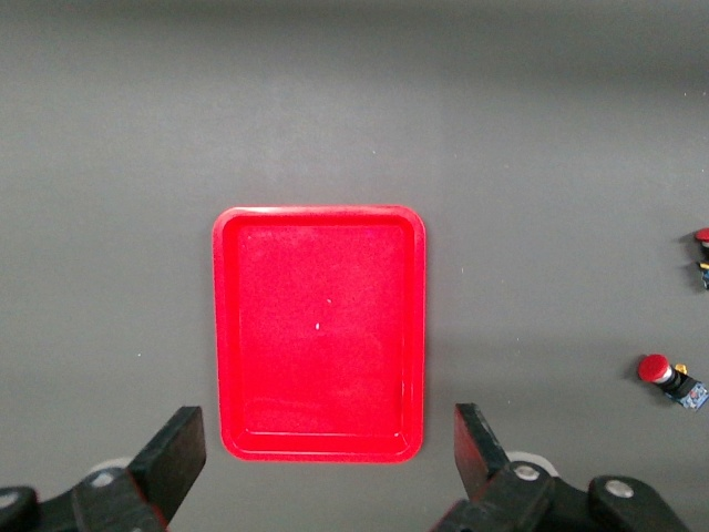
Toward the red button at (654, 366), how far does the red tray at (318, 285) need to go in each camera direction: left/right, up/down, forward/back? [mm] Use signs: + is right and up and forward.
[427, -102, -23]

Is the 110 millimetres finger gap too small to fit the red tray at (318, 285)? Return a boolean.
true

